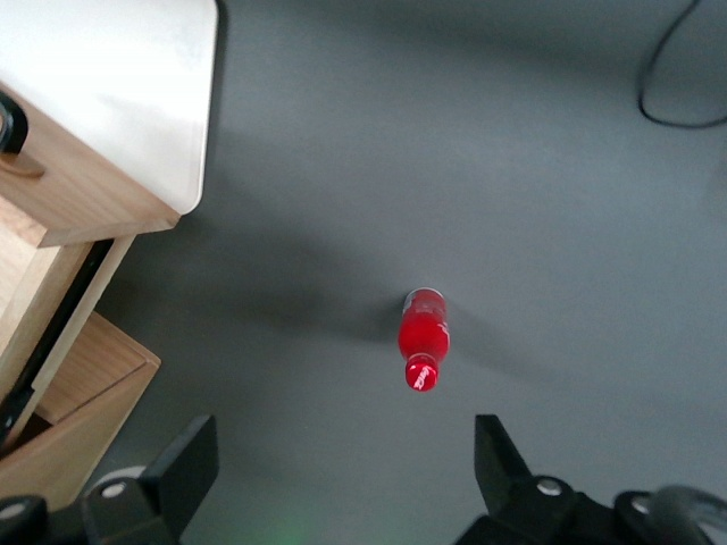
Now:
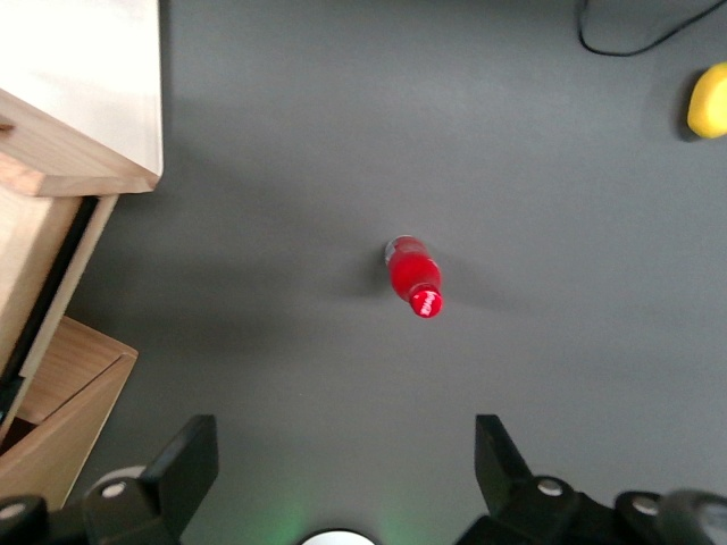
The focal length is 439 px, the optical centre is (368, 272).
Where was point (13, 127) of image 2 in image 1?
[43, 173]
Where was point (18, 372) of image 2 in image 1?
[30, 384]
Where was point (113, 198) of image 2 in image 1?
[129, 237]
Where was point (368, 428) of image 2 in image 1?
[368, 472]
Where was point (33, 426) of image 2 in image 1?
[48, 426]
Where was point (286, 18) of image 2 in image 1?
[333, 64]
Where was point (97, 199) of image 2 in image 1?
[111, 240]
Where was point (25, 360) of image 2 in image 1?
[37, 375]
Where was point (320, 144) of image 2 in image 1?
[352, 188]
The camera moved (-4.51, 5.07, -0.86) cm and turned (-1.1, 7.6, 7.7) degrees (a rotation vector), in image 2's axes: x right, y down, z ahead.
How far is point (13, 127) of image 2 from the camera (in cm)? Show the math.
Match in image 1: (43, 173)
Lens distortion: small
With the camera's turn undone = (43, 173) rotated by (1.1, -7.6, -7.7) degrees = (-72, 206)
Parallax in x = -72 - 13 = -85 px
Pixels from centre = -72 - 368 = -440 px
Depth = (focal length · move right - pixels from centre · move ahead) / parallax = (439 · (-4.51) - (-440) · (-0.86)) / (-85) = (-1979.89 - 378.4) / (-85) = -2358.29 / (-85) = 27.7 cm
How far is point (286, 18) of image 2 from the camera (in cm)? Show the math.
Match in image 1: (333, 64)
Lens distortion: small
With the camera's turn undone = (333, 64) rotated by (1.1, -7.6, -7.7) degrees = (244, 59)
Parallax in x = 244 - 286 = -42 px
Pixels from centre = 244 - 368 = -124 px
Depth = (focal length · move right - pixels from centre · move ahead) / parallax = (439 · (-4.51) - (-124) · (-0.86)) / (-42) = (-1979.89 - 106.64) / (-42) = -2086.53 / (-42) = 49.7 cm
